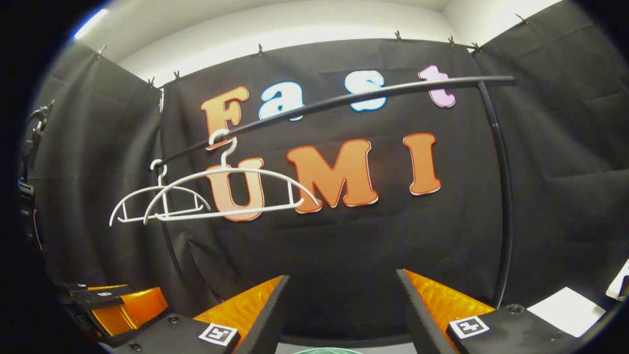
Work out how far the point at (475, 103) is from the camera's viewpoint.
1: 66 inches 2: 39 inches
2
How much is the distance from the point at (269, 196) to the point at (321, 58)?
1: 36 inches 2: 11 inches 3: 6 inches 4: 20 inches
1
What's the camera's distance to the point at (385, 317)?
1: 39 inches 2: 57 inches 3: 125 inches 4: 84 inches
1
